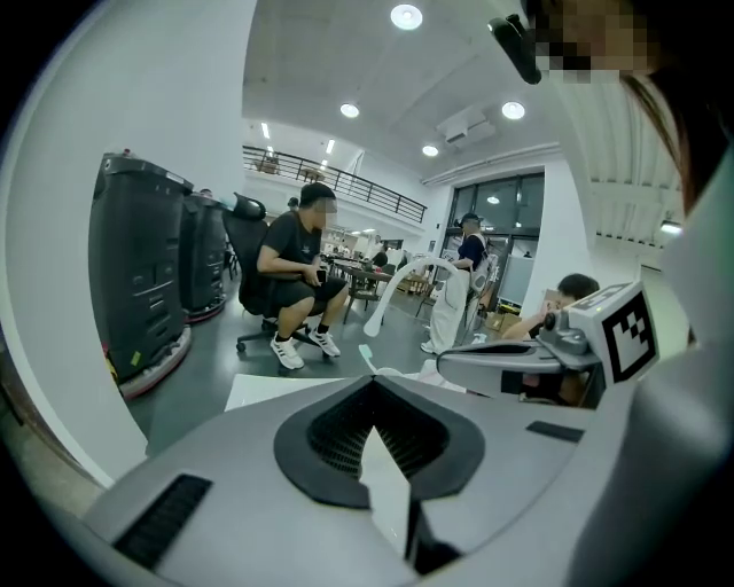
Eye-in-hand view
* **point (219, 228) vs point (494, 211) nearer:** point (219, 228)
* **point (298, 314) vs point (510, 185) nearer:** point (298, 314)
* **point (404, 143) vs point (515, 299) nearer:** point (515, 299)
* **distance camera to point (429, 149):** 4.62 meters
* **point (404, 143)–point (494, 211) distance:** 3.79 meters
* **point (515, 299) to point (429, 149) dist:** 5.31 meters
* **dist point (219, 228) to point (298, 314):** 1.17 meters
